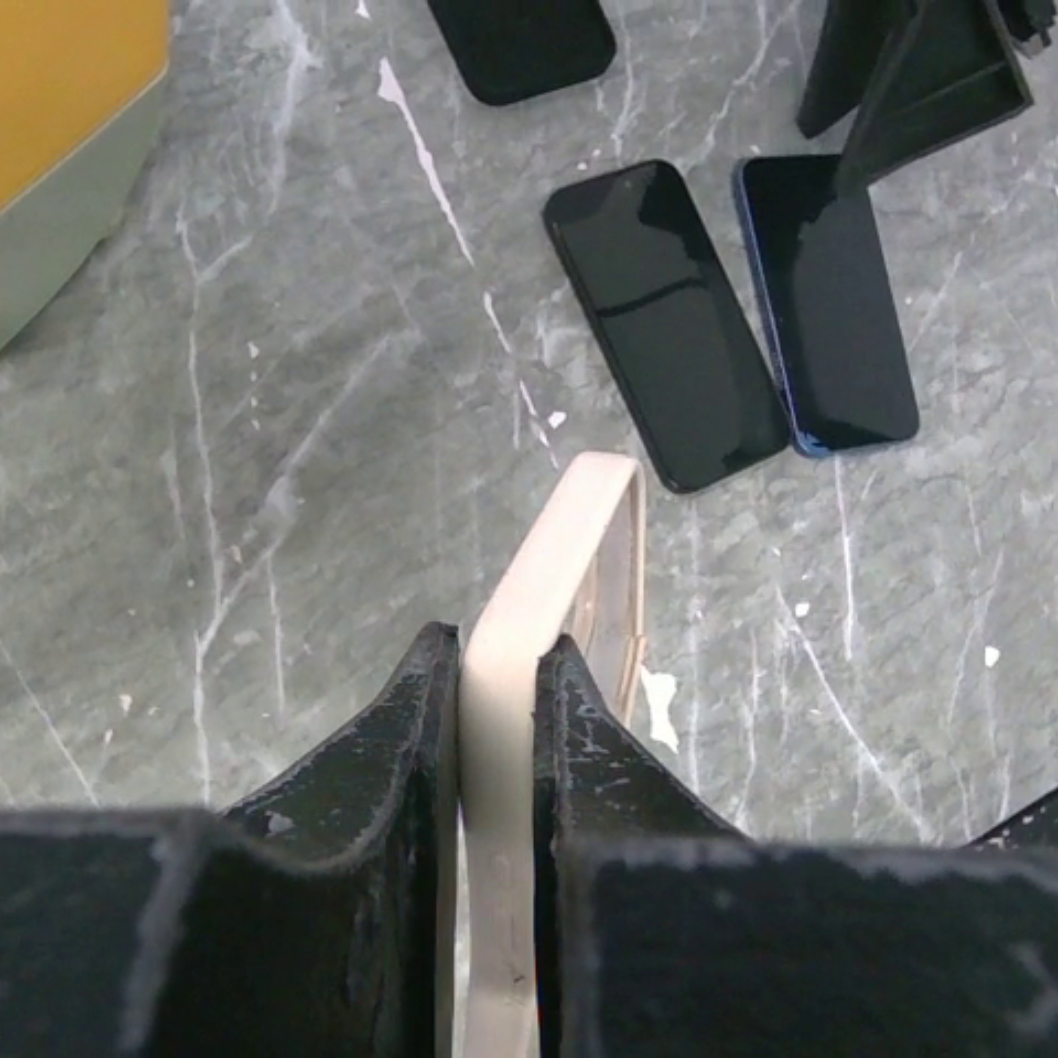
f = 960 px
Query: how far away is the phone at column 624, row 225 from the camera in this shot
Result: ~42.9 centimeters.
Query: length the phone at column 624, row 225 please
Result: ~14.6 centimeters.
